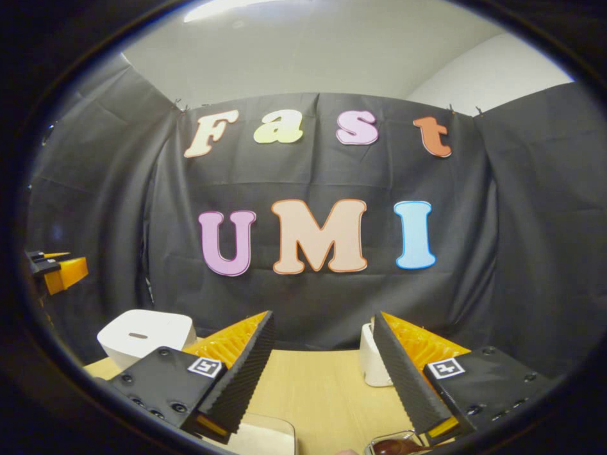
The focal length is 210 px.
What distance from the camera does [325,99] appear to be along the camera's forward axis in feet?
2.680

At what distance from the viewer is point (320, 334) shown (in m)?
0.719

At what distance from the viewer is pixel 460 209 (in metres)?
0.666

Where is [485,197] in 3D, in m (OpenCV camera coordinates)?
(0.801, -0.162, 0.639)

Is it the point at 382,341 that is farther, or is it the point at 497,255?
the point at 497,255

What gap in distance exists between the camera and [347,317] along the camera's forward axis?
708mm

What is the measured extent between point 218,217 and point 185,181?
0.306 metres

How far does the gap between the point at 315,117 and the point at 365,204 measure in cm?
50.5

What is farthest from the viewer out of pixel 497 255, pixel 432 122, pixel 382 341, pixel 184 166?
pixel 184 166

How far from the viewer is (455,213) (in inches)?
26.45

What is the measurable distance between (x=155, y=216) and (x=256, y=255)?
1.819 feet

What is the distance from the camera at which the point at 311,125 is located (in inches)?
31.29

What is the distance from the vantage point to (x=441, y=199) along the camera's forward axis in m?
0.690

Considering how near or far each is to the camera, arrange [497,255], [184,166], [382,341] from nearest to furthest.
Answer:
[382,341] → [497,255] → [184,166]

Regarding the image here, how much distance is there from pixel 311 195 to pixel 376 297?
1.646 feet

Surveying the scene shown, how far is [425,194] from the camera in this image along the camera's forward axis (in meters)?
0.704

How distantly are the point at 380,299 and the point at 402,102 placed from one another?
1.051 m

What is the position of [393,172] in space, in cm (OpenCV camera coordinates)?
(35.1, -25.3, 73.1)

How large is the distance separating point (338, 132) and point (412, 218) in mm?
506

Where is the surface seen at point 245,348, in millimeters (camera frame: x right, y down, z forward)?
(-35, 73, 91)

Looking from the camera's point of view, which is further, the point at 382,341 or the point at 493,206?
the point at 493,206

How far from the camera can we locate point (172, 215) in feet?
2.738

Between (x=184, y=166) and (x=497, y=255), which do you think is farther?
(x=184, y=166)
